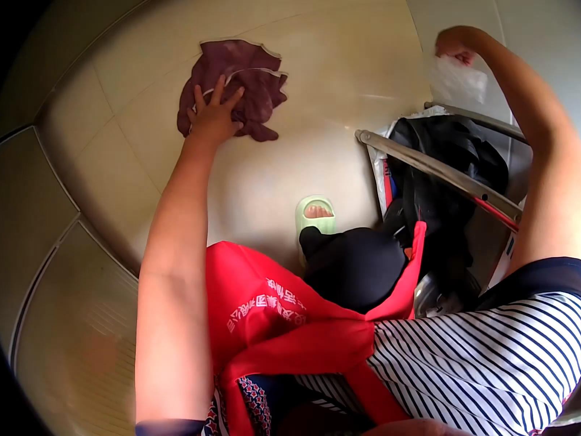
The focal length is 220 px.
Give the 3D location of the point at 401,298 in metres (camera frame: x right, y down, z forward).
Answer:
(0.126, 0.094, 0.223)

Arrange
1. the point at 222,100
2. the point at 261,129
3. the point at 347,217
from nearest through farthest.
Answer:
the point at 222,100 → the point at 261,129 → the point at 347,217

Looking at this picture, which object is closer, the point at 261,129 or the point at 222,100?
the point at 222,100

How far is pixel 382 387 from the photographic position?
128mm

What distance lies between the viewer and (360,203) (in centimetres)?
65.1

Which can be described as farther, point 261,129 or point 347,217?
point 347,217

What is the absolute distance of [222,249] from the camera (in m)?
0.367

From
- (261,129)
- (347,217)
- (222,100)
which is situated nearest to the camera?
(222,100)

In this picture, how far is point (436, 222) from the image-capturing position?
16.50 inches

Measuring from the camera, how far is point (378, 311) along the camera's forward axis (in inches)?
8.40

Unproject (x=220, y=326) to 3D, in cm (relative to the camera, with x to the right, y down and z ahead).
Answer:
(-13.5, 19.8, 36.4)

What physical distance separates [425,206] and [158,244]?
1.602 ft

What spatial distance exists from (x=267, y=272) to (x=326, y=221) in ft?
0.807

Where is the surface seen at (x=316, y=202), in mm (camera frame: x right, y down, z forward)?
(68, -40, 579)

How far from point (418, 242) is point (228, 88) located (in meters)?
0.444

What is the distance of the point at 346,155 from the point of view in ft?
1.824

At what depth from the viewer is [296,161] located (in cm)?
53.9

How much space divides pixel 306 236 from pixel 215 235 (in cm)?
25.0

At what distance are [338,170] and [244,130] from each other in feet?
0.888

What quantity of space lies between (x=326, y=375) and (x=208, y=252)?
27.0 centimetres

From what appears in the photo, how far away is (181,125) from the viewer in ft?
1.331

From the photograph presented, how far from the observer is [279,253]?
67.8 centimetres
